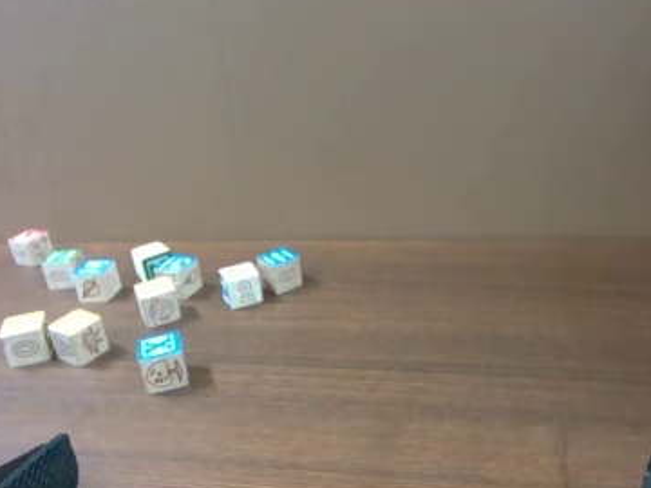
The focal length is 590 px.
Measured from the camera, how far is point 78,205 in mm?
696

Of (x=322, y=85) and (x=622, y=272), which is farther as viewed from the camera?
(x=322, y=85)

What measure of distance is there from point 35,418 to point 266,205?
0.33 m

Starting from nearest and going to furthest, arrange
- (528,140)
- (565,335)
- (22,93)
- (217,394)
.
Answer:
(217,394) → (565,335) → (528,140) → (22,93)

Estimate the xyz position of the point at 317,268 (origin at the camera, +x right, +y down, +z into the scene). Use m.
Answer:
(-0.007, 0.025, 0.591)

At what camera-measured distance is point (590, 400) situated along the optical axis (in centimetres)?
37.2

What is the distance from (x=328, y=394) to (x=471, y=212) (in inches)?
11.79

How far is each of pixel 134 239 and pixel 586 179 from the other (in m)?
0.51

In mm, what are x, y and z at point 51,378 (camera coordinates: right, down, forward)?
(-206, 102, 451)

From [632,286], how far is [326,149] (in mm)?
323

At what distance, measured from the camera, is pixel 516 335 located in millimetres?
449

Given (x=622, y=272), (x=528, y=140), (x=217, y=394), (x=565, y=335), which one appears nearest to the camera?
(x=217, y=394)

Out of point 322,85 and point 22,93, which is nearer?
point 322,85

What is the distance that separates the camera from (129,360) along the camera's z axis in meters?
0.47

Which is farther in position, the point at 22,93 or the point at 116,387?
the point at 22,93

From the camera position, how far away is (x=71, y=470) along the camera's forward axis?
0.10m

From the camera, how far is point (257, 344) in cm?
47.1

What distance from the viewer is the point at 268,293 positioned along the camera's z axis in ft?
1.80

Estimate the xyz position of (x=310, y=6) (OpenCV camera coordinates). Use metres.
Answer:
(-0.013, -0.224, 0.559)

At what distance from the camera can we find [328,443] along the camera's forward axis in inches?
14.13

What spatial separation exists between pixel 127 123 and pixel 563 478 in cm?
54.0

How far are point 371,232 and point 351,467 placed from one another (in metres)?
0.34

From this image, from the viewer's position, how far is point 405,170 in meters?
0.61
